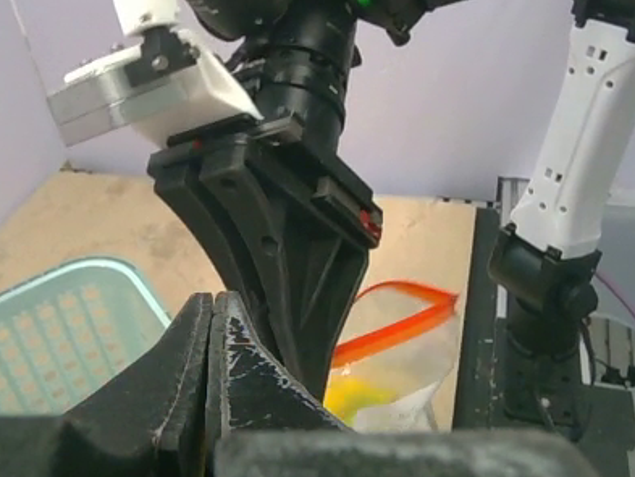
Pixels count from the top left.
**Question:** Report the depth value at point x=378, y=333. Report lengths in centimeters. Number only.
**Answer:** 32.5

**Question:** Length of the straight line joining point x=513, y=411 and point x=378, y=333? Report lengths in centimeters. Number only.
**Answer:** 35.0

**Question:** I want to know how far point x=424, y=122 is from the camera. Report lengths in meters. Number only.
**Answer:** 0.879

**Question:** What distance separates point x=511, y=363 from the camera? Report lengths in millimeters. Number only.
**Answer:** 656

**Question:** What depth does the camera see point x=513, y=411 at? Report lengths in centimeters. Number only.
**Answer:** 62.0

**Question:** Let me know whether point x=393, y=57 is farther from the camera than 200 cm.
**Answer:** No

